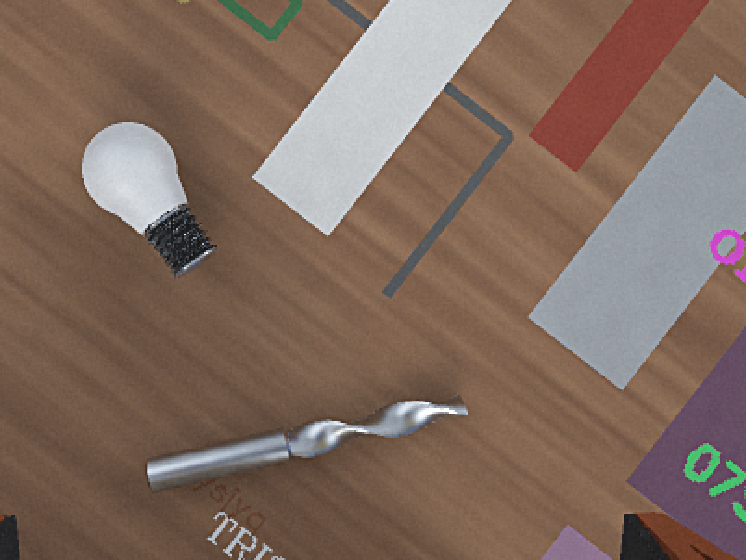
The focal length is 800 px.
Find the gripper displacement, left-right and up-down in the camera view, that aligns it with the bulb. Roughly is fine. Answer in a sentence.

The horizontal and vertical correction to target the bulb is 34 mm left and 39 mm up.

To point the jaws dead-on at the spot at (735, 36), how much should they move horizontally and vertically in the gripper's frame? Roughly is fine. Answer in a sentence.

The in-plane displacement between the gripper axis and the spot at (735, 36) amounts to 96 mm right and 72 mm up.

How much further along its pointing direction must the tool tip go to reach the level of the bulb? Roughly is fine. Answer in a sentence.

Moving straight along its axis, the tool tip reaches the level of the bulb after 66 mm.

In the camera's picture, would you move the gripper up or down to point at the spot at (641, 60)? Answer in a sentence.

The gripper, to aim squarely at the spot at (641, 60), must move in the image up.

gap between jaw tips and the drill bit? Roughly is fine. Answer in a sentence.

The drill bit is located 67 mm from the end effector's fingertips.

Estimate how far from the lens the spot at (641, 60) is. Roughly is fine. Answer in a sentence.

The depth at the spot at (641, 60) is 181 mm.

